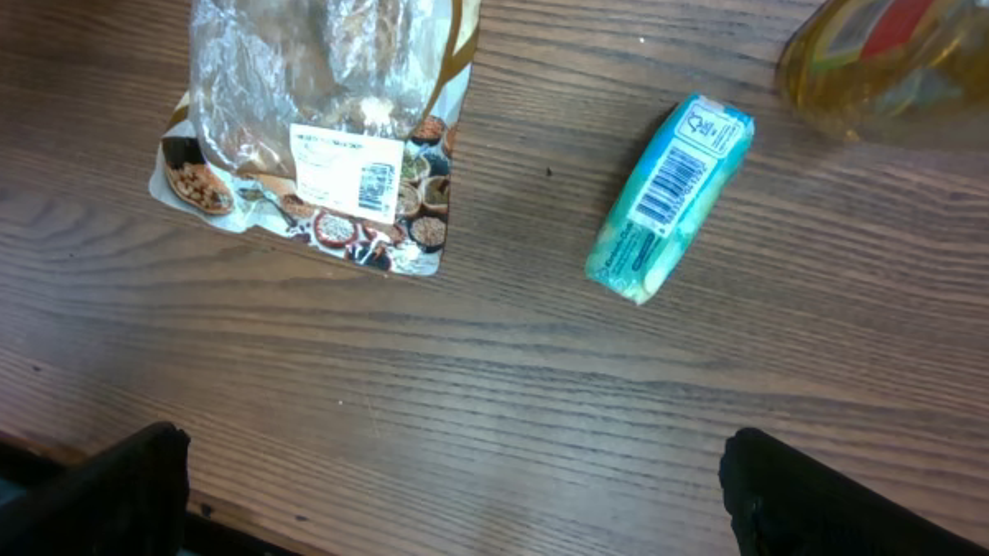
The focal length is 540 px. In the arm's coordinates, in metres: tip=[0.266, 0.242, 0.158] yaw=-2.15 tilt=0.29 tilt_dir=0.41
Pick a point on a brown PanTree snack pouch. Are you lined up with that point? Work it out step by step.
Brown PanTree snack pouch: pixel (306, 143)
Going straight down, the gripper lands at: (557, 240)
Gap right in the image: about -0.109 m
Gap up in the image: about 0.044 m
Image right, in the arm's axes = (cos(yaw), sin(yaw)) = (cos(-2.15), sin(-2.15)) = (-0.547, -0.837)
Image up, in the arm's axes = (-sin(yaw), cos(yaw)) = (0.837, -0.547)
Move = gap right * image right + gap up * image up = -0.109 * (-0.547, -0.837) + 0.044 * (0.837, -0.547) = (0.096, 0.067) m
Target = tip + move = (0.266, 0.242) + (0.096, 0.067) = (0.362, 0.309) m
Distance to move = sqrt(0.096^2 + 0.067^2) = 0.117 m
Lined up (within 0.02 m)? 0.117 >= 0.02, so no
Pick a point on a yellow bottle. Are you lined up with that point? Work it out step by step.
Yellow bottle: pixel (889, 71)
Going straight down, the gripper lands at: (557, 240)
Gap right in the image: about 0.086 m
Gap up in the image: about 0.069 m
Image right, in the arm's axes = (cos(yaw), sin(yaw)) = (cos(-2.15), sin(-2.15)) = (-0.547, -0.837)
Image up, in the arm's axes = (-sin(yaw), cos(yaw)) = (0.837, -0.547)
Move = gap right * image right + gap up * image up = 0.086 * (-0.547, -0.837) + 0.069 * (0.837, -0.547) = (0.011, -0.110) m
Target = tip + move = (0.266, 0.242) + (0.011, -0.110) = (0.277, 0.132) m
Distance to move = sqrt(0.011^2 + (-0.110)^2) = 0.111 m
Lined up (within 0.02 m)? 0.111 >= 0.02, so no
